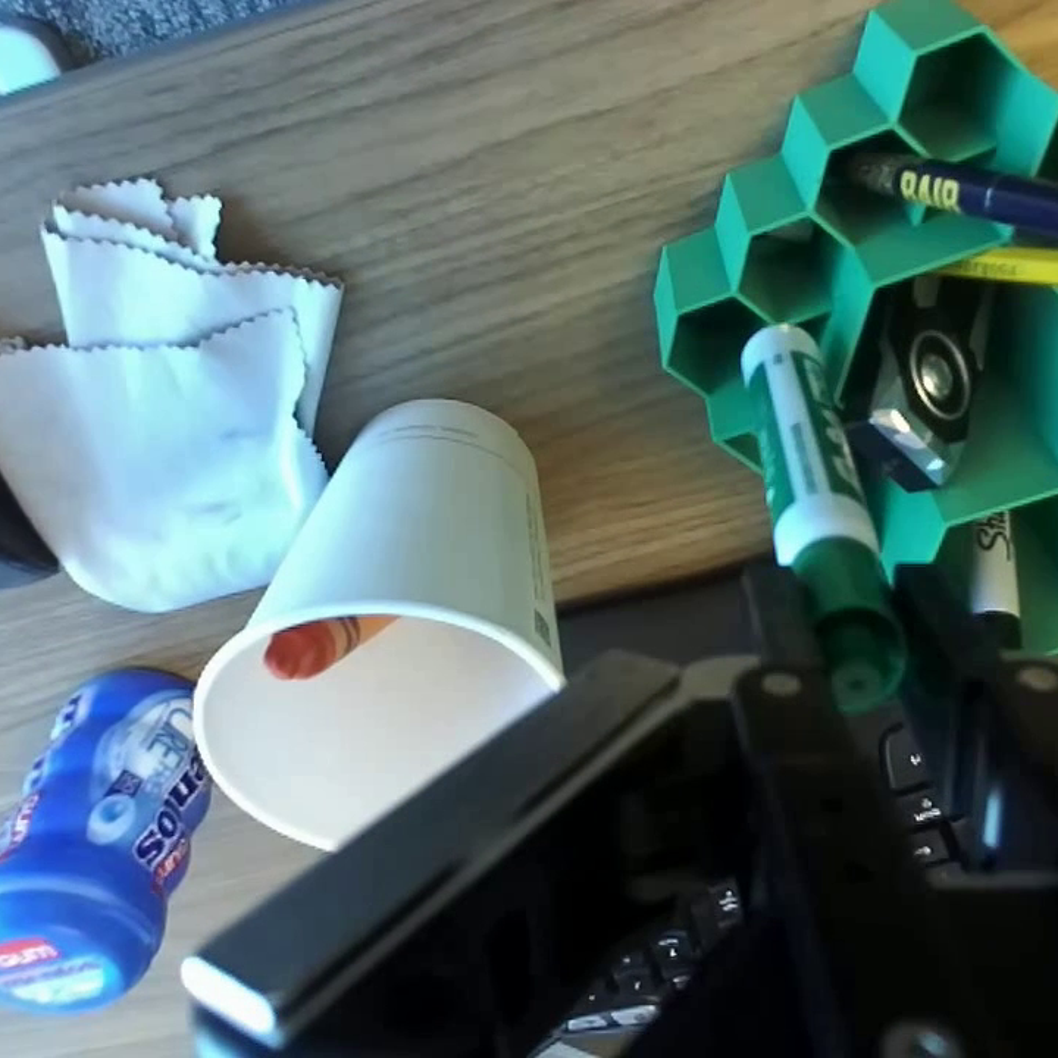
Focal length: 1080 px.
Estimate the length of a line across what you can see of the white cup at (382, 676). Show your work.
Real size ≈ 12.2 cm
Edges: (281, 832), (530, 452)
Apparent size = √((530 - 281)² + (832 - 452)²) = 454 px
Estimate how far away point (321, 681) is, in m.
0.268
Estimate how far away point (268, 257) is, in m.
0.284
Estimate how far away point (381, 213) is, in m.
0.279
